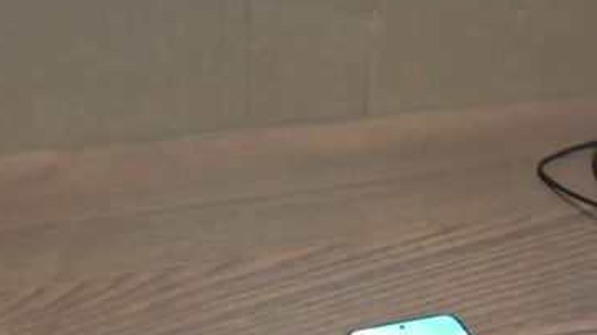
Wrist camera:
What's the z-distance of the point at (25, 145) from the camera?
0.570 m
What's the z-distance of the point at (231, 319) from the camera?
0.346 m
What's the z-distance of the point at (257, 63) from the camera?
0.612 m
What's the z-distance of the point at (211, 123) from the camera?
0.624 m
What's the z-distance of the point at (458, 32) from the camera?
0.668 m
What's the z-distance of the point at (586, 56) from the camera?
0.735 m
